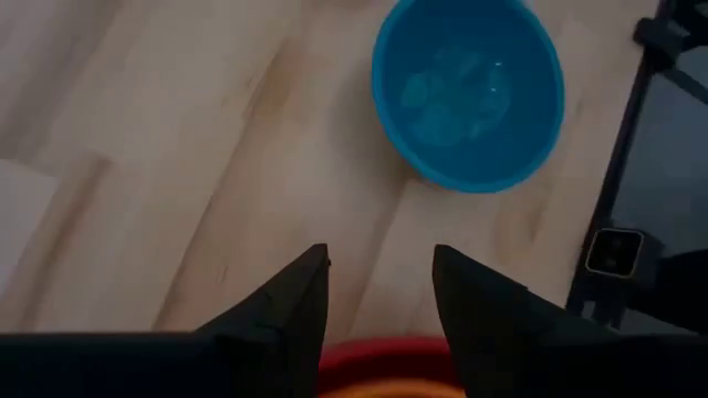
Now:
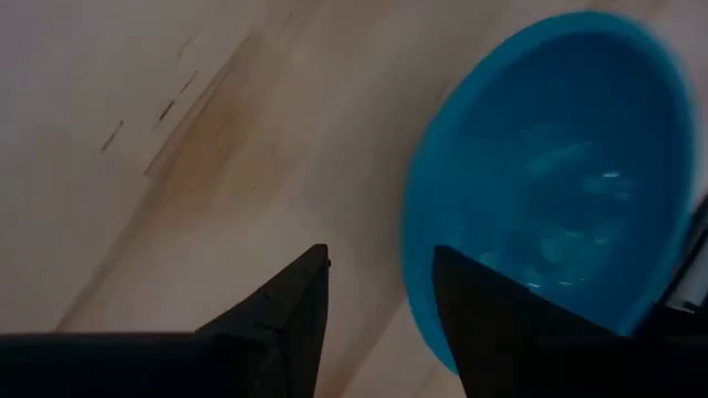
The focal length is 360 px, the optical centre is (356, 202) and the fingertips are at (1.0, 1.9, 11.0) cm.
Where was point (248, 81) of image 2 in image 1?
[290, 61]
